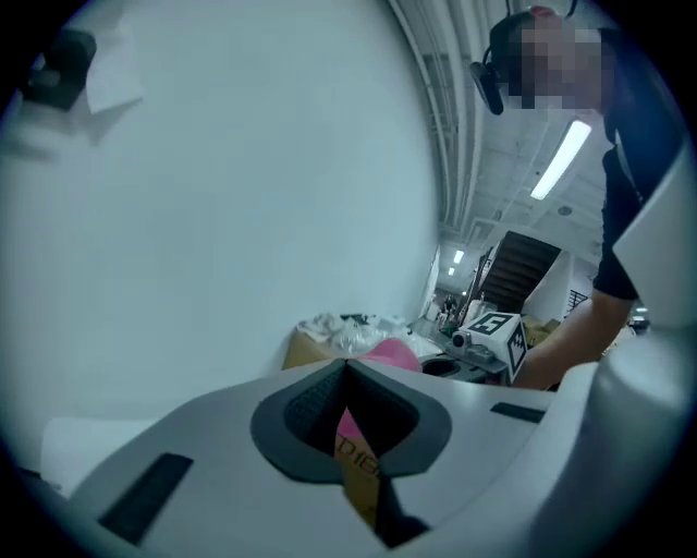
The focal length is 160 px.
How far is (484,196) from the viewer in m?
2.07

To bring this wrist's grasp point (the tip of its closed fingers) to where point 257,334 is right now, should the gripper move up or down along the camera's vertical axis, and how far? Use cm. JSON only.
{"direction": "down", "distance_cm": 11.6}

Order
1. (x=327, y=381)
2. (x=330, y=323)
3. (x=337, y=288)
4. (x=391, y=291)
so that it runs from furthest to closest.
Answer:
(x=391, y=291) → (x=337, y=288) → (x=330, y=323) → (x=327, y=381)

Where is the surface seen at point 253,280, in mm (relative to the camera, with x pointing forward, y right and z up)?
(398, -248, -6)

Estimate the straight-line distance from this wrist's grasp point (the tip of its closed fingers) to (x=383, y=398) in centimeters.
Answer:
4.2

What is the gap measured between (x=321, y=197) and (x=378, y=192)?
406mm

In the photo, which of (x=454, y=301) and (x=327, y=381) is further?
(x=454, y=301)

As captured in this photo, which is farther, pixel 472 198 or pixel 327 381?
pixel 472 198

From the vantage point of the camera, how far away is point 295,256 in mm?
491

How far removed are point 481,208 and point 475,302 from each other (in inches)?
89.09

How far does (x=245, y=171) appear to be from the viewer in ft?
0.96

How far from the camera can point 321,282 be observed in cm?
63.1

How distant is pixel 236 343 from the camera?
0.40 meters

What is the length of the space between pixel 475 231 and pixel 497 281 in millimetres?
1402

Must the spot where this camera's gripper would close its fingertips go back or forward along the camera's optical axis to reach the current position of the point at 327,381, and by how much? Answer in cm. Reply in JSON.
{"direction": "back", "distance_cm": 2.5}

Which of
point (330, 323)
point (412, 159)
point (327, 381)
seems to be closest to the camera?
point (327, 381)

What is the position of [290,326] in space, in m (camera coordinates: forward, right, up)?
(0.554, -0.203, -0.171)

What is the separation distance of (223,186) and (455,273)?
17.984 ft

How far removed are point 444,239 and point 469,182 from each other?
8.192 ft

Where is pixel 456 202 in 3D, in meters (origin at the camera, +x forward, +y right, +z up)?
(2.188, 1.740, 1.213)

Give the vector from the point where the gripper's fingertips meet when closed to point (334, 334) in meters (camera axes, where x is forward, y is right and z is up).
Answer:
(0.488, -0.055, -0.157)

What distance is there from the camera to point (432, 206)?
6.584ft

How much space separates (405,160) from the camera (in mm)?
931

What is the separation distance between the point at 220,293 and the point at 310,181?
0.40m

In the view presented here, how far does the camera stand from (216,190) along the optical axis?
0.853 ft

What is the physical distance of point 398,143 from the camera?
0.79 m

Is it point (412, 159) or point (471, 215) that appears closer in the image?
point (412, 159)
